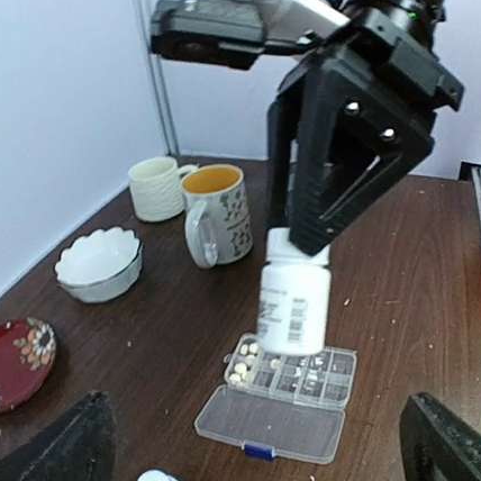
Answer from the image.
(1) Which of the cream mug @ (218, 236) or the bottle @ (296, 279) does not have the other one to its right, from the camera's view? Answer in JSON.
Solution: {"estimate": "the bottle"}
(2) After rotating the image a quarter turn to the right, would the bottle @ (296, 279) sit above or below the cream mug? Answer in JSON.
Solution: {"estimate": "below"}
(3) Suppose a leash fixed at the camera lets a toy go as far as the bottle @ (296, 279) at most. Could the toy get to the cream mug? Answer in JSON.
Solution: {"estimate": "no"}
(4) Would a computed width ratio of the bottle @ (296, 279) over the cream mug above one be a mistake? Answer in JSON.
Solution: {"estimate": "yes"}
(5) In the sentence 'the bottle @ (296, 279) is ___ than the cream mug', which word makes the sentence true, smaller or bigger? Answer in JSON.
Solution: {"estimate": "smaller"}
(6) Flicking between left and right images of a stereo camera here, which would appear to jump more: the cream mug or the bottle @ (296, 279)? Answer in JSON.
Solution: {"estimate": "the bottle"}
